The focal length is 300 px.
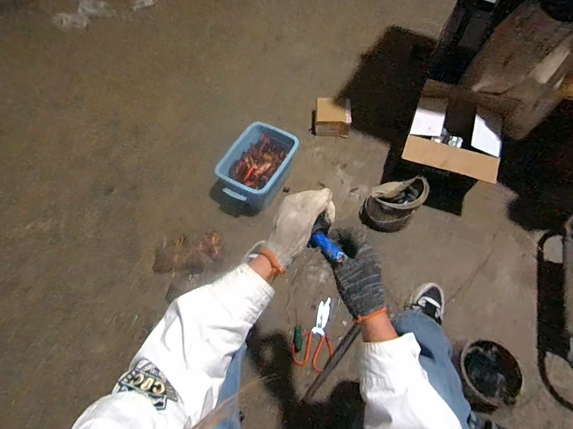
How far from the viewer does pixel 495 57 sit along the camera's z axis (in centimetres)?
82.3

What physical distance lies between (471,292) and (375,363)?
714mm

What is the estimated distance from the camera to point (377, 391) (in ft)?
1.25

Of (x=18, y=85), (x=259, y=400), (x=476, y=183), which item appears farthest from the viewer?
(x=18, y=85)

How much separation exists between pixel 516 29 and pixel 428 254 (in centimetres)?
66.5

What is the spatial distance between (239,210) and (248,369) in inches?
19.11

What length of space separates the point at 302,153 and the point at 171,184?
20.66 inches

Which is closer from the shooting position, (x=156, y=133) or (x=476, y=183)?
(x=476, y=183)

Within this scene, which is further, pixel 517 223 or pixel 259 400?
pixel 517 223

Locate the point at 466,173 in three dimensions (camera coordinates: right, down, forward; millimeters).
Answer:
(532, -120, 883)

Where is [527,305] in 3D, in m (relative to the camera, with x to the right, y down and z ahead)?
(0.710, 0.269, 0.882)

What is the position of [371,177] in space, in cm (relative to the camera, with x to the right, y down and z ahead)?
(31.3, -13.9, 110.8)

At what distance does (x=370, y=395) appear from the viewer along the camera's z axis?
1.270 ft

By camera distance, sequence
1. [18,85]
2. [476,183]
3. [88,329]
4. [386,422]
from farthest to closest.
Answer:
[18,85] → [476,183] → [88,329] → [386,422]

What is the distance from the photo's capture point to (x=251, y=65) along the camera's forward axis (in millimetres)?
1466

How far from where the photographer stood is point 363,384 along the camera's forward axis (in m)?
0.40

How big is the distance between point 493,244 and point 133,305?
1173 millimetres

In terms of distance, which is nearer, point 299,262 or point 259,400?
point 259,400

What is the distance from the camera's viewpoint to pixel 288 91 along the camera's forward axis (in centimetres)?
135.5

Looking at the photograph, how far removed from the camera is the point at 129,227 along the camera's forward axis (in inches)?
41.59

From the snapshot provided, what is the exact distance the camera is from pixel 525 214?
3.301 feet

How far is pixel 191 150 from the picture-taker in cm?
123.1

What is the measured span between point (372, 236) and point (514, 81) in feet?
1.89
